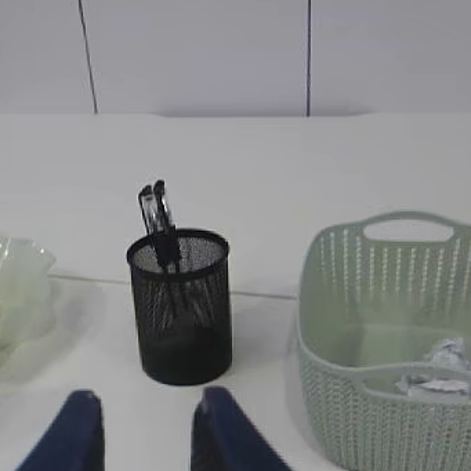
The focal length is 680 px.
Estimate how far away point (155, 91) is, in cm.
127.0
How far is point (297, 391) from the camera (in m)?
0.533
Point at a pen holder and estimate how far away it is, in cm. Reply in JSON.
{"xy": [181, 305], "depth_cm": 51.8}
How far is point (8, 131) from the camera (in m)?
1.297
